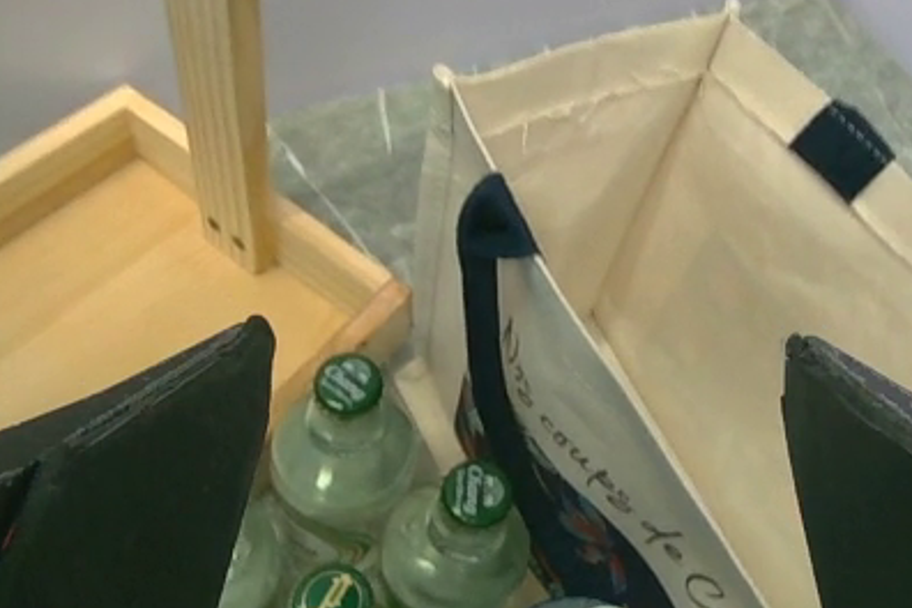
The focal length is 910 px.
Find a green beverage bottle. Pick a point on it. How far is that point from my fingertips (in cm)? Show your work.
Where the fingertips would meet: at (525, 350), depth ≈ 14.9 cm
Green beverage bottle: at (346, 450), depth ≈ 37.4 cm
Forward = object depth - fingertip depth = 37.4 - 14.9 = 22.5 cm
Right of the fingertips ≈ -8.3 cm
Down from the fingertips ≈ 6.8 cm
Straight-line distance = √(forward² + right² + down²) = √(22.5² + (-8.3)² + 6.8²) = 24.9 cm
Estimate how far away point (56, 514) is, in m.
0.087
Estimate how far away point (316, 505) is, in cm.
39.0
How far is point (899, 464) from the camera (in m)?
0.096
